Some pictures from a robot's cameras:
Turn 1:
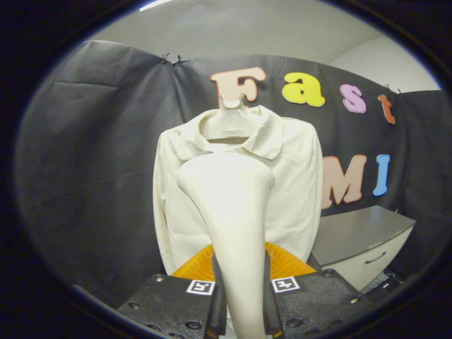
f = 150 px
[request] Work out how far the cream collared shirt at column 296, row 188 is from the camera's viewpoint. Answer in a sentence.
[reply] It's about 0.303 m away.
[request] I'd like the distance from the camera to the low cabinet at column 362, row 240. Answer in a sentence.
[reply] That's 0.287 m.
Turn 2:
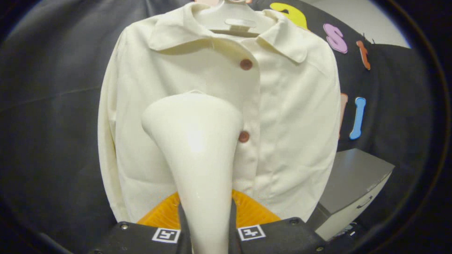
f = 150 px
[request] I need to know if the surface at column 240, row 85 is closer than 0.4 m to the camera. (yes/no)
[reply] yes
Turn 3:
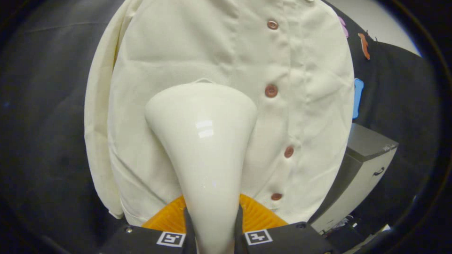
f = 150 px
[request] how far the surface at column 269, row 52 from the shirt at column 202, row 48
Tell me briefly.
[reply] Around 0.075 m, point to point.
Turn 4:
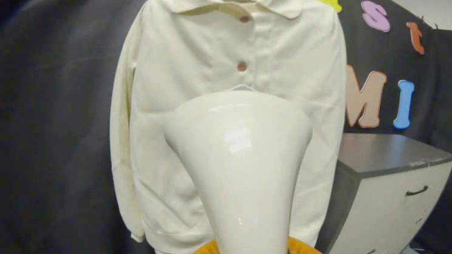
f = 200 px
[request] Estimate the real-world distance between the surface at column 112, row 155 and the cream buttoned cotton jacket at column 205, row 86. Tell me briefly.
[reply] approx 0.213 m
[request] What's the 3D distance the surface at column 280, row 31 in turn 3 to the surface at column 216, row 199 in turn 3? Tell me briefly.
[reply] Roughly 0.213 m.
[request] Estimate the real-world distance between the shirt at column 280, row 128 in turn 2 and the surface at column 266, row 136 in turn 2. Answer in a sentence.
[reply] They're about 0.023 m apart.
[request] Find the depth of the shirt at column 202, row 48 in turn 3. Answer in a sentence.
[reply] Its depth is about 0.141 m.
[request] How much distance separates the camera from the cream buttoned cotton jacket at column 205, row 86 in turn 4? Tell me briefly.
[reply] 0.299 m from the camera.
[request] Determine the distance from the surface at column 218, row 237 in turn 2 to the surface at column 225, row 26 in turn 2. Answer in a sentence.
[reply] I'd say 0.273 m.
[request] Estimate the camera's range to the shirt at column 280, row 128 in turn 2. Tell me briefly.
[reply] Roughly 0.194 m.
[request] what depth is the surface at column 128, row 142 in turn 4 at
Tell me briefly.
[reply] Approximately 0.321 m.
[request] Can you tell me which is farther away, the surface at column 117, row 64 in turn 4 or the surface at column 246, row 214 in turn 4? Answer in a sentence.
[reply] The farther one is the surface at column 117, row 64 in turn 4.
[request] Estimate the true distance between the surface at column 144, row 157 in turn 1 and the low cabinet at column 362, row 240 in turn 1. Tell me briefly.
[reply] Just about 0.821 m.
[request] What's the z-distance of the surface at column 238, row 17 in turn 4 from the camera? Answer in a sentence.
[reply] It's roughly 0.281 m from the lens.
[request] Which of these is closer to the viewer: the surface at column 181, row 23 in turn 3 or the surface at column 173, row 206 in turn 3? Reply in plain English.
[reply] The surface at column 173, row 206 in turn 3, by the look of it.
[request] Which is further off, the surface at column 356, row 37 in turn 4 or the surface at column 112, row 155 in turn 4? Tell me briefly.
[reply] The surface at column 356, row 37 in turn 4, by depth.
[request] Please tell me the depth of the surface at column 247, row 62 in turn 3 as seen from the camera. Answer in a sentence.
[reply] That's 0.153 m.
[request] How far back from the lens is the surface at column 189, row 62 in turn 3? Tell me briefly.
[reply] Depth: 0.141 m.
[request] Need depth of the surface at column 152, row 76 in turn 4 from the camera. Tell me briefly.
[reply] Close to 0.291 m.
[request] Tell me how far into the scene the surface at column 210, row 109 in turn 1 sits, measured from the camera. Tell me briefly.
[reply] 0.685 m or so.
